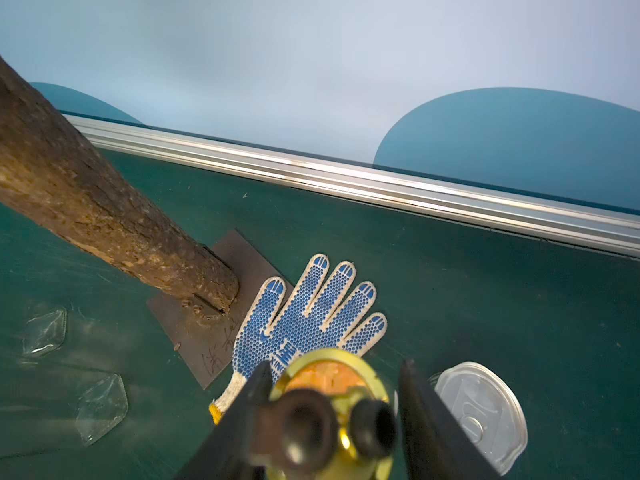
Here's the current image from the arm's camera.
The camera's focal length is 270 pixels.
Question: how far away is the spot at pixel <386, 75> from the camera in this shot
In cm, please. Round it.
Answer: 27 cm

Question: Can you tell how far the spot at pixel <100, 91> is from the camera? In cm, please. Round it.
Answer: 43 cm

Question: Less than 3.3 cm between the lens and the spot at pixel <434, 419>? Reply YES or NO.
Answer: NO

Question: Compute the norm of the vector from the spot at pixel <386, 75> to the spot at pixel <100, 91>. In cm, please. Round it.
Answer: 45 cm

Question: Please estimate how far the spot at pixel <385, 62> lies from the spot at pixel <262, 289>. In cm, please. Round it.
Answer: 29 cm

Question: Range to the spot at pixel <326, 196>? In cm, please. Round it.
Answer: 44 cm

